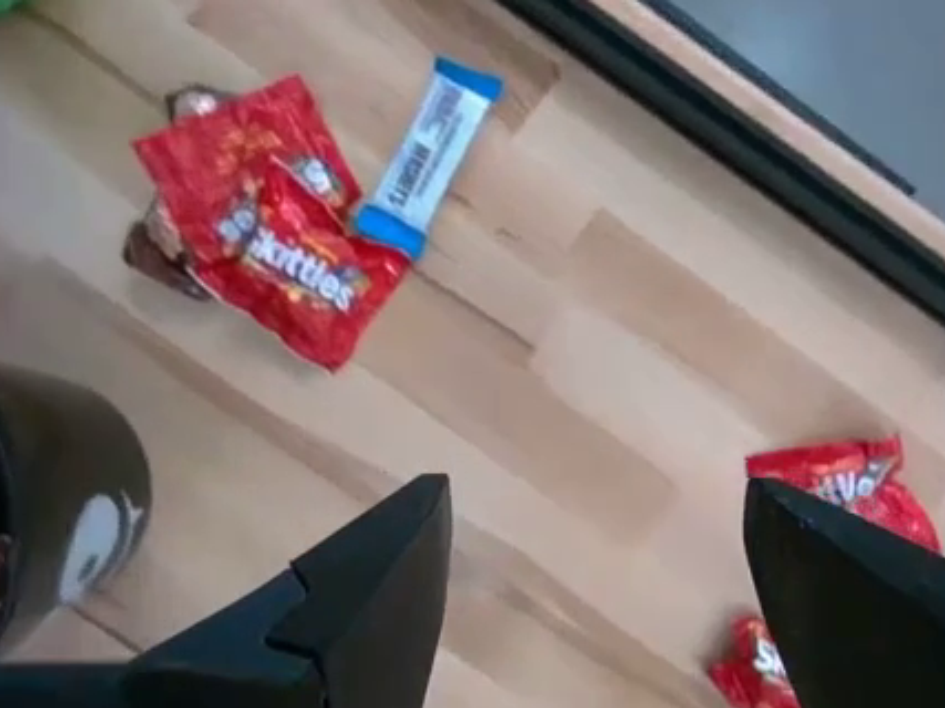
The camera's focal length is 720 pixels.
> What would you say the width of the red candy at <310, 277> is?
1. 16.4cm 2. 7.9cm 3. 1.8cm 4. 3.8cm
2.
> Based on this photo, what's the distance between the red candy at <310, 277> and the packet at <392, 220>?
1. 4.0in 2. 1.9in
2.
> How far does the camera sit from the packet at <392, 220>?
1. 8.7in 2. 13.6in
2.
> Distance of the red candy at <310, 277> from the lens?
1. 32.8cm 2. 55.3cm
1.
